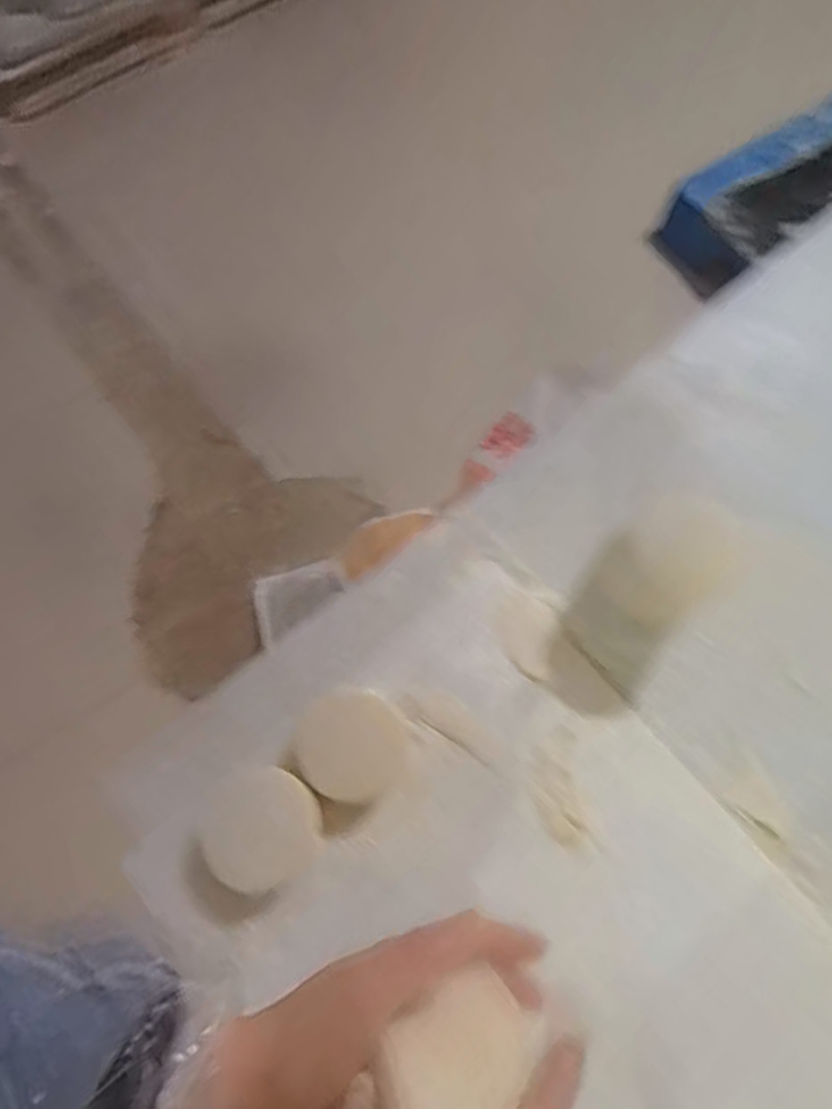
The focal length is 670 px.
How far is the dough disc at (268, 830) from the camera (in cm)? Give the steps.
Edges: (305, 784), (219, 883)
Real span ≈ 7.9 cm
Apparent span = √((305 − 219)² + (883 − 784)²) = 131 px
Distance = focal length × real span ÷ apparent span = 670 × 7.9 ÷ 131 = 40.4 cm
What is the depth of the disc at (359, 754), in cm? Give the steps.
Edges: (292, 743), (410, 742)
Real span ≈ 7.5 cm
Apparent span = √((410 − 292)² + (743 − 742)²) = 118 px
Distance = focal length × real span ÷ apparent span = 670 × 7.5 ÷ 118 = 42.6 cm
